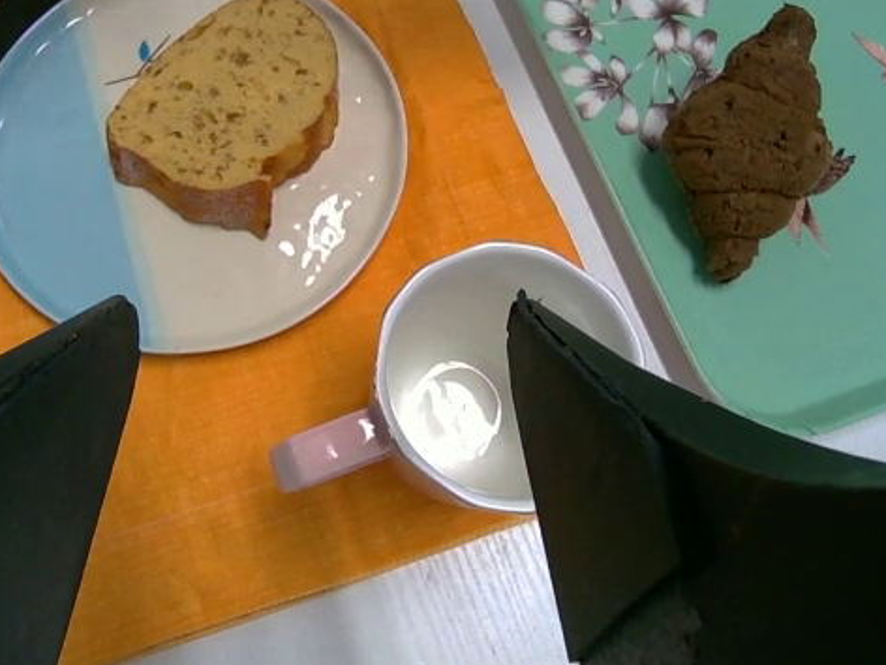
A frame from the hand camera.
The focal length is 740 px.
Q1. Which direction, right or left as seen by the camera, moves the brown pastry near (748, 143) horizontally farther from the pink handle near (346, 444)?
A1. Right.

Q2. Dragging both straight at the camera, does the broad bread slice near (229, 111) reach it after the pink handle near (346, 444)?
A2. Yes.

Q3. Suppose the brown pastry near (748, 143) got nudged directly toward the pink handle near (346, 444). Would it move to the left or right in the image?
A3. Left.

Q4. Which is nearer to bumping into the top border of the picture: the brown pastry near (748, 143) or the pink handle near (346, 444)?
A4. The brown pastry.

